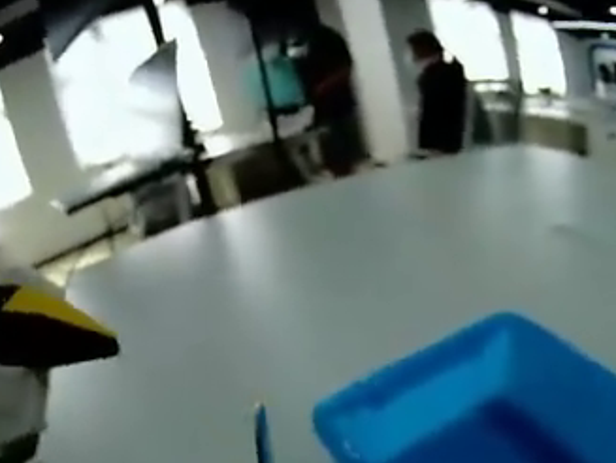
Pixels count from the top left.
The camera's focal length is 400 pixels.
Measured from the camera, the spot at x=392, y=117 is 372 centimeters away.
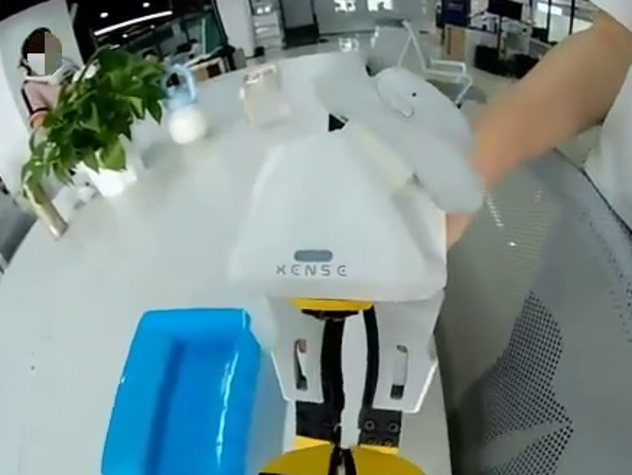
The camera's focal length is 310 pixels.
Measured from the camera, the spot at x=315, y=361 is 14 centimeters away.
